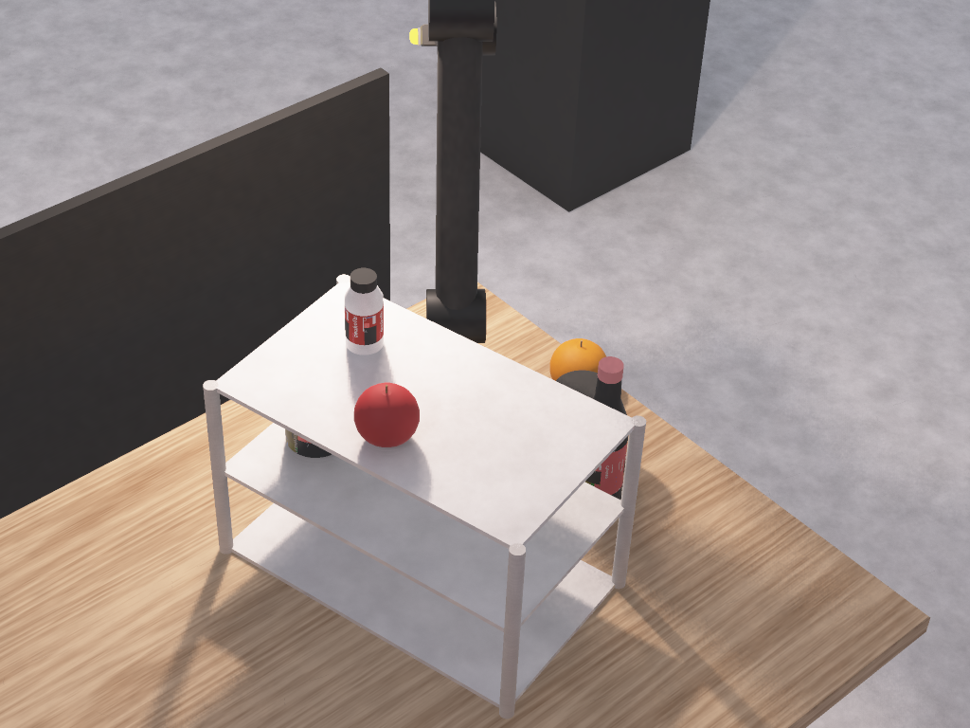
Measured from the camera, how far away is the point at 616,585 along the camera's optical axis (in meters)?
2.087

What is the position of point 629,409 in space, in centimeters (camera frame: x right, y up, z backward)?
(19.4, -6.2, -232.9)

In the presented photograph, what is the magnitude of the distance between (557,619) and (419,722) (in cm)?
21.7

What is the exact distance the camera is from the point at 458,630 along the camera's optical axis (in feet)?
6.643

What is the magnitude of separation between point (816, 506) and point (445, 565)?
4.270ft

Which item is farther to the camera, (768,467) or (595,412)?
(768,467)

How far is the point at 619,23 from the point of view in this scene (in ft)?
11.374

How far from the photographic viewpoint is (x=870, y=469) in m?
3.139

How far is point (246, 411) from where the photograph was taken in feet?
7.552

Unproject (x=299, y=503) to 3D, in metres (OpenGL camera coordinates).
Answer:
(-0.212, -0.160, -1.988)

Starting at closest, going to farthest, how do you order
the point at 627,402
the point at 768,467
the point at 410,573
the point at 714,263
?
1. the point at 410,573
2. the point at 627,402
3. the point at 768,467
4. the point at 714,263

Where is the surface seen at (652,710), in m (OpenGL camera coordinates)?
(0.189, -0.390, -1.955)

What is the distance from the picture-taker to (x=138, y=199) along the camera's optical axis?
7.524ft

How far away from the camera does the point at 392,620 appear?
80.05 inches

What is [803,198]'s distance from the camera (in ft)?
12.347

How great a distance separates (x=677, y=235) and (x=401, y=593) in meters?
1.749

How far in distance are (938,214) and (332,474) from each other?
211.1cm

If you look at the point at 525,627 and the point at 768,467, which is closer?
the point at 525,627

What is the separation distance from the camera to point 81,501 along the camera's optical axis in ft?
7.116

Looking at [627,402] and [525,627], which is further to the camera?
[627,402]

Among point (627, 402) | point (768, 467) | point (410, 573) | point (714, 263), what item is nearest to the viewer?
point (410, 573)

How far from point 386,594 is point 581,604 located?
23.1cm

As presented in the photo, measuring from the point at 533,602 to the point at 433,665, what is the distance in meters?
0.171
